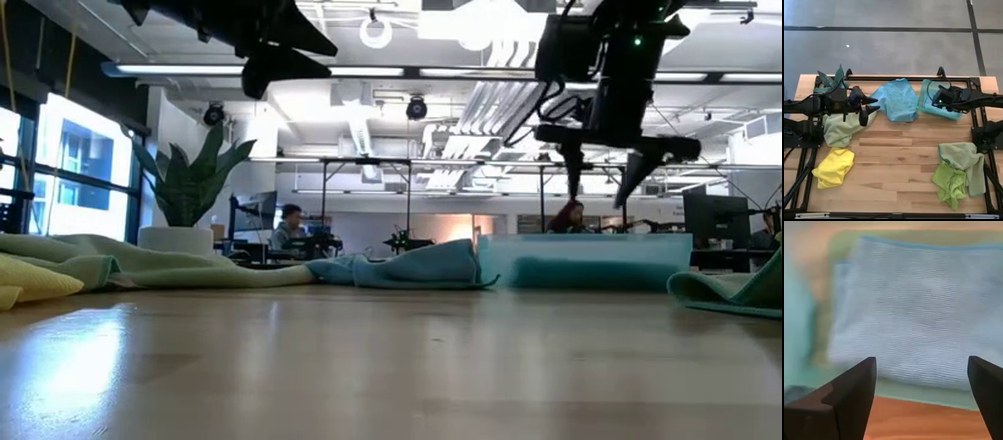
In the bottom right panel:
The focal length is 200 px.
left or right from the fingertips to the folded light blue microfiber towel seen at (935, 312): right
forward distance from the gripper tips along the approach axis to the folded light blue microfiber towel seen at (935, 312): 4 inches
